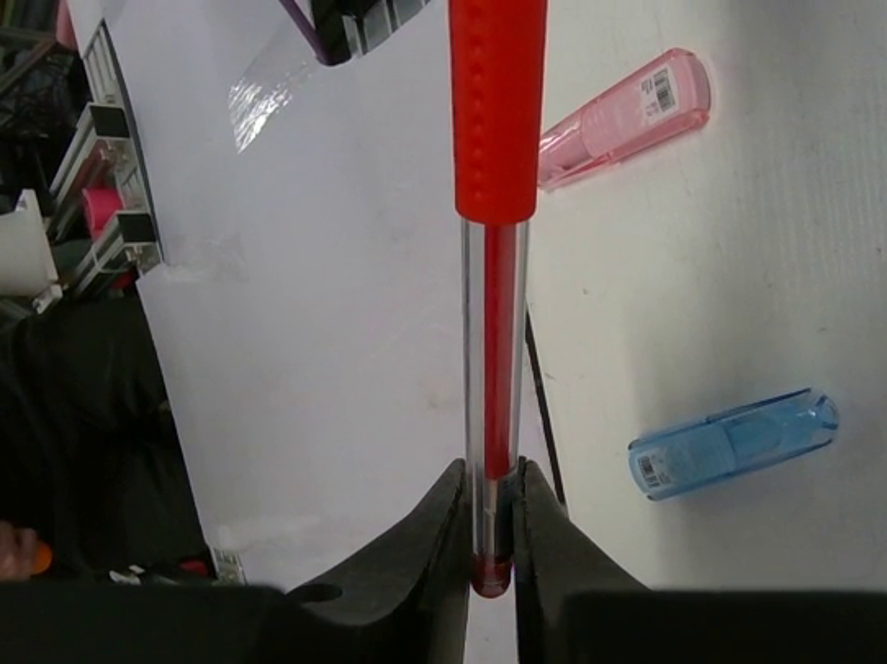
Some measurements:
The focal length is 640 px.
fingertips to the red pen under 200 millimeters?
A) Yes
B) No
A)
